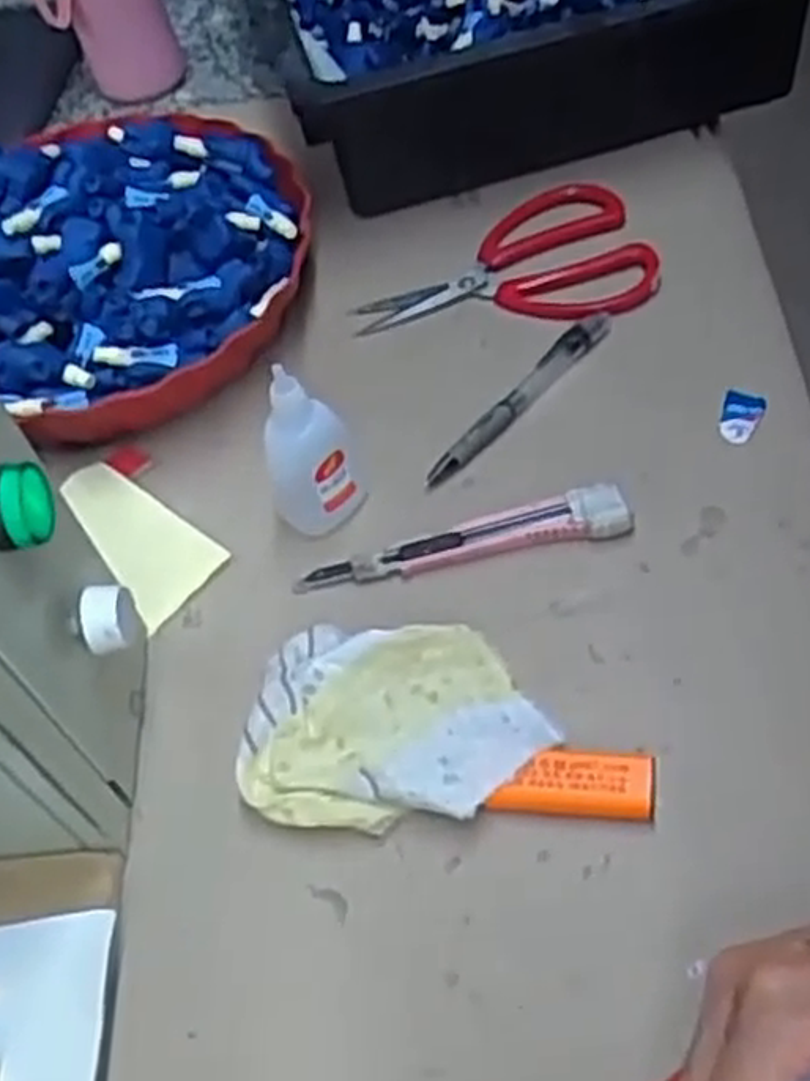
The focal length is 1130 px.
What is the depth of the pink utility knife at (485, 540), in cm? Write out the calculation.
Opposite edges: (295, 584), (634, 521)
Physical span across the view ≈ 15.5 cm
Apparent span = √((634 - 295)² + (584 - 521)²) = 345 px
Distance from the camera = focal length × physical span / apparent span = 1130 × 15.5 / 345 = 50.8 cm
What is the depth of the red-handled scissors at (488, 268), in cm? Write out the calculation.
Opposite edges: (353, 311), (659, 288)
Physical span across the view ≈ 16.8 cm
Apparent span = √((659 - 353)² + (311 - 288)²) = 307 px
Distance from the camera = focal length × physical span / apparent span = 1130 × 16.8 / 307 = 61.8 cm
